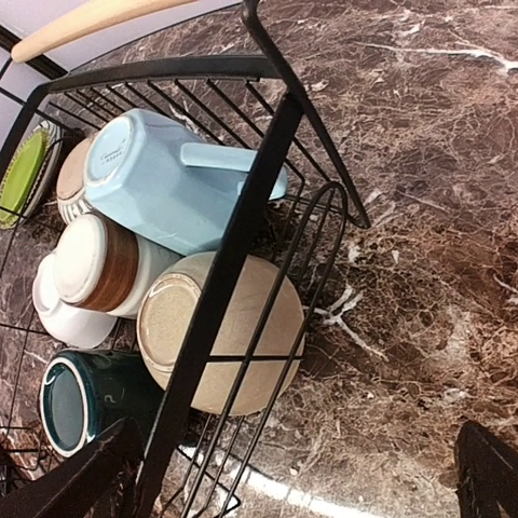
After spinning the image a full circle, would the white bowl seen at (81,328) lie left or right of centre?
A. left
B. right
A

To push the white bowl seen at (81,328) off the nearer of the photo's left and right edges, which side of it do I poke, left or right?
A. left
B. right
B

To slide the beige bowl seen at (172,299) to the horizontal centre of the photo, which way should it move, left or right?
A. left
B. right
B

